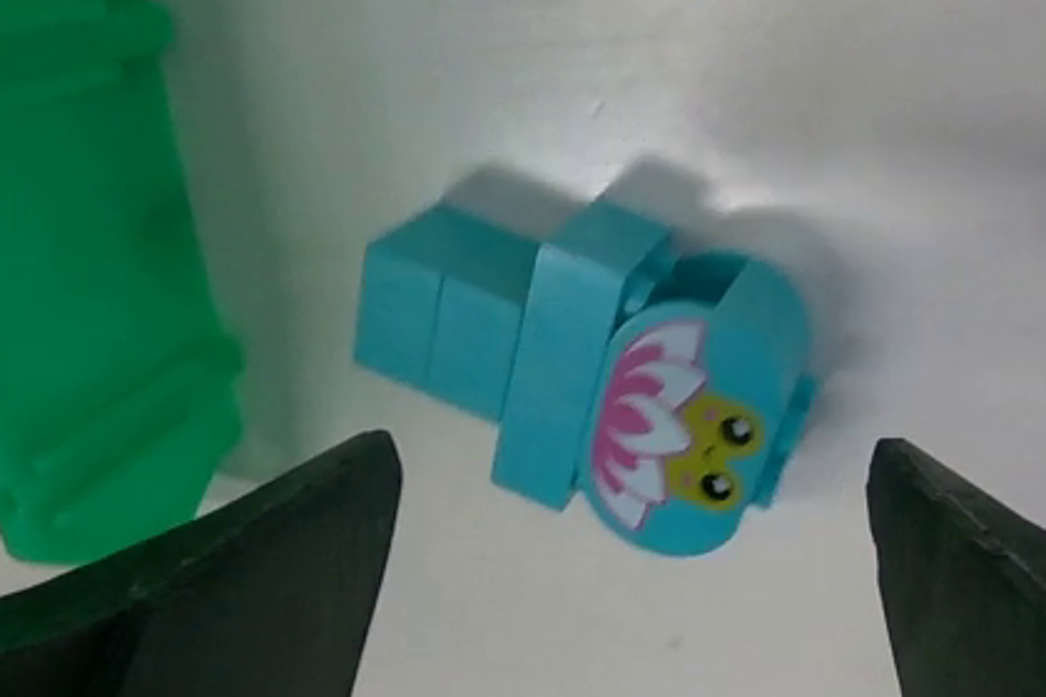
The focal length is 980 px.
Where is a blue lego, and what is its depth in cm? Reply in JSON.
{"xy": [641, 377], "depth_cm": 19.3}
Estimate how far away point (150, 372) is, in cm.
25.1
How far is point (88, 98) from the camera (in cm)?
22.2
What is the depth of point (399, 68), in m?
0.227
